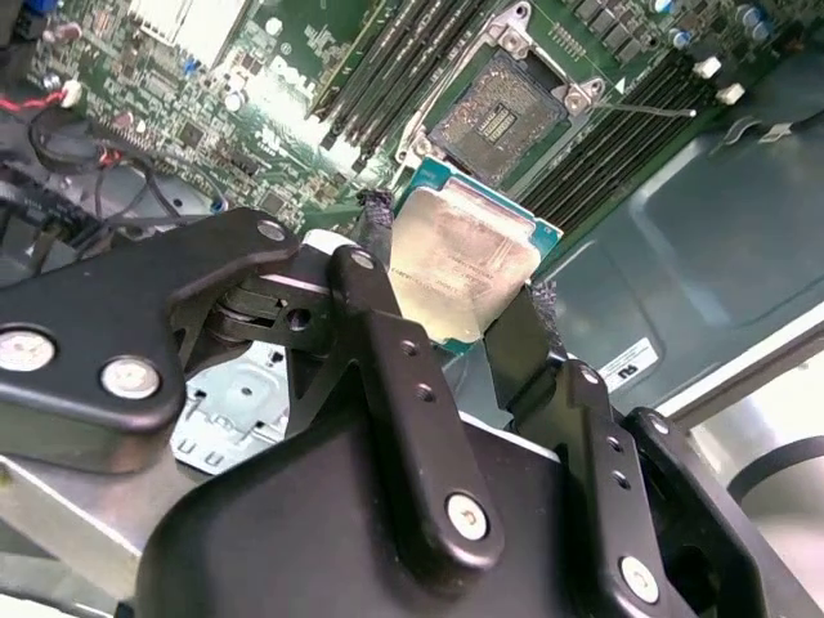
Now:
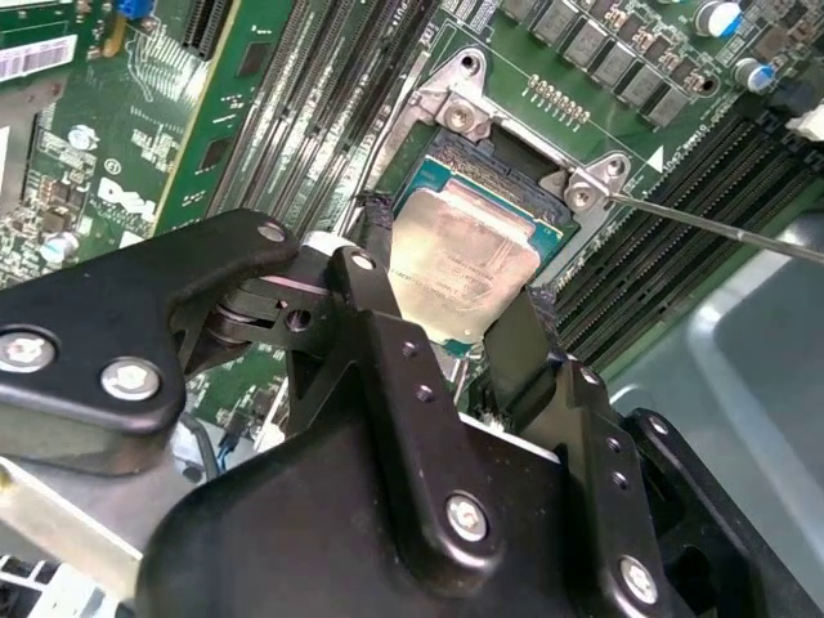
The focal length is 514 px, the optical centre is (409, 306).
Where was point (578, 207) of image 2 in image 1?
[572, 109]
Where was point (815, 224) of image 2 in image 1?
[705, 140]
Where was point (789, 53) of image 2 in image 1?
[698, 29]
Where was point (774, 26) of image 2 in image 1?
[690, 11]
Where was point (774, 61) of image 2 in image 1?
[689, 32]
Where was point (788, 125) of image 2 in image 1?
[693, 68]
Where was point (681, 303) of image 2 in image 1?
[626, 184]
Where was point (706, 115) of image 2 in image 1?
[650, 60]
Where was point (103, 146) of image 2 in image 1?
[283, 34]
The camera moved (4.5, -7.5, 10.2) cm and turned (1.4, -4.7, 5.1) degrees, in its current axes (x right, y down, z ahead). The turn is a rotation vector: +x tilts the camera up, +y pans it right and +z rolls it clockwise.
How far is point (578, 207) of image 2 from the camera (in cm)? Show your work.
Same point in image 1: (572, 109)
Lens distortion: small
With the camera's turn undone = (572, 109) rotated by (-1.4, 4.7, -5.1) degrees = (600, 102)
Parallax in y = 102 - 207 = -105 px
Pixels from centre = 102 - 306 = -204 px
Depth = (focal length × move down - pixels from centre × move ahead) / parallax = (514 × (-7.5) - (-204) × 10.2) / (-105) = (-3855 - (-2080.8)) / (-105) = -1774.2 / (-105) = 16.9 cm
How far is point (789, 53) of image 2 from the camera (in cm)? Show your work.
Same point in image 1: (698, 29)
Lens distortion: small
With the camera's turn undone = (698, 29) rotated by (-1.4, 4.7, -5.1) degrees = (725, 5)
Parallax in x = 725 - 789 = -64 px
Pixels from centre = 725 - 409 = 316 px
Depth = (focal length × move right - pixels from centre × move ahead) / parallax = (514 × 4.5 - 316 × 10.2) / (-64) = (2313 - 3223.2) / (-64) = -910.2 / (-64) = 14.2 cm
